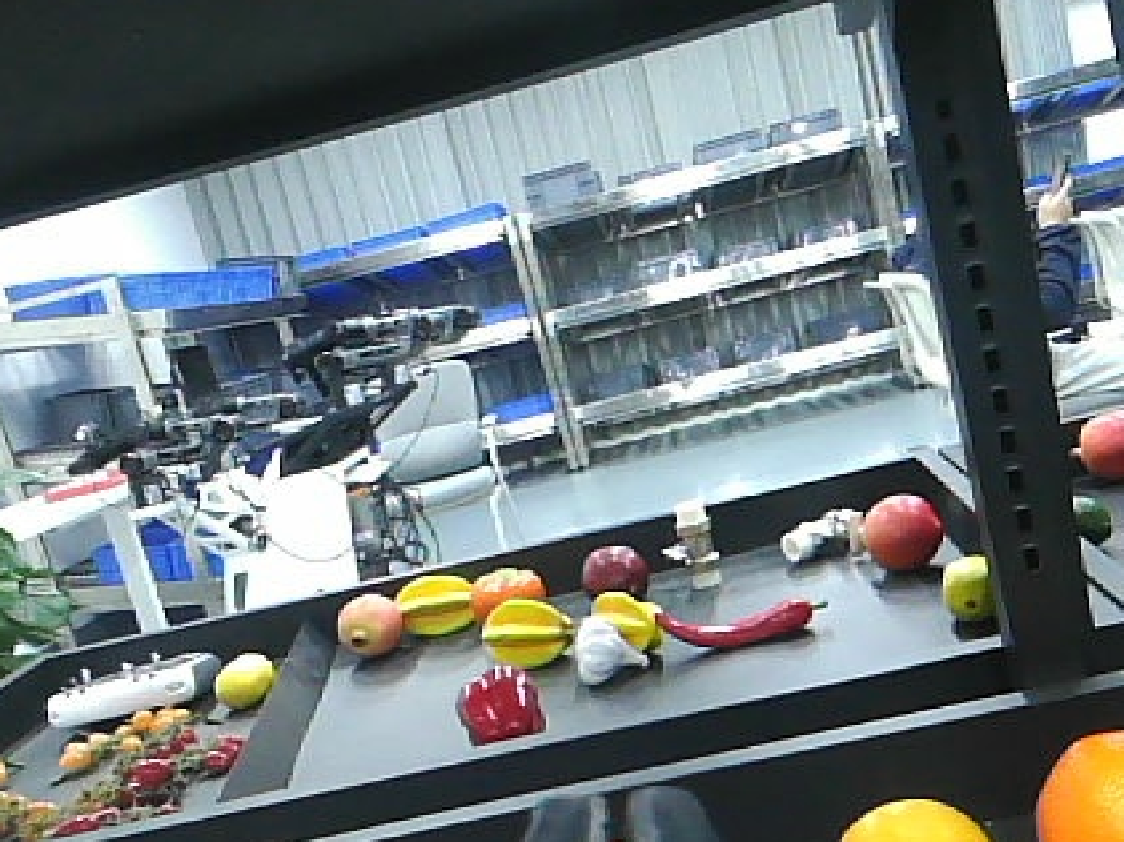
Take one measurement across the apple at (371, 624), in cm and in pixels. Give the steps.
Real size ≈ 7.7 cm
Opposite edges: (336, 624), (403, 624)
Size in pixels = 403 − 336 = 67 px
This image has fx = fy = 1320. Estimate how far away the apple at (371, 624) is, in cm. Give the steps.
Distance = focal length × real size / size in pixels = 1320 × 7.7 / 67 = 151.7 cm
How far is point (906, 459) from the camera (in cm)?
155.4
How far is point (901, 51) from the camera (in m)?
0.750
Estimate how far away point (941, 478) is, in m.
1.447
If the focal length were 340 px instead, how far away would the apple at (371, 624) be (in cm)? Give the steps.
Distance = focal length × real size / size in pixels = 340 × 7.7 / 67 = 39.1 cm
